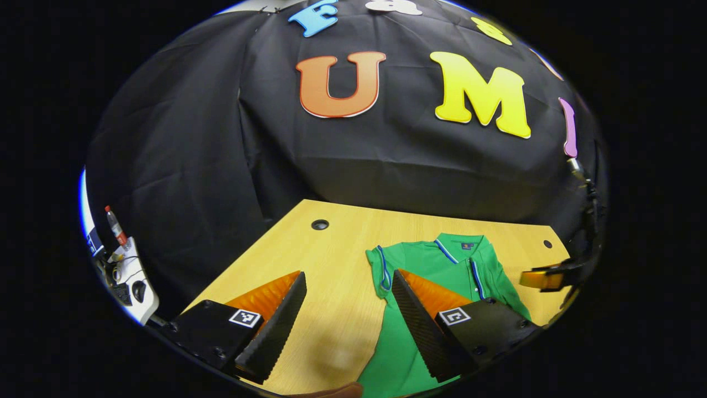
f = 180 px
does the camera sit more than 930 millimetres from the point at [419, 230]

No.

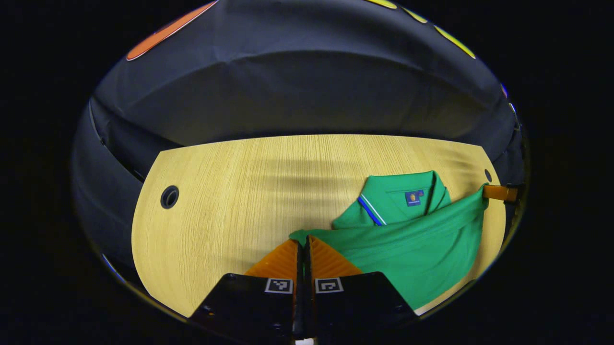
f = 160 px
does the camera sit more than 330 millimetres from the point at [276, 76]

No.

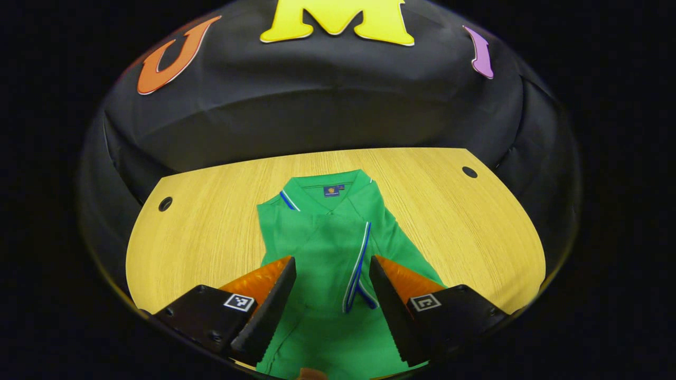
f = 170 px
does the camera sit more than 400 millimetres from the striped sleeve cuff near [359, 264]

No.

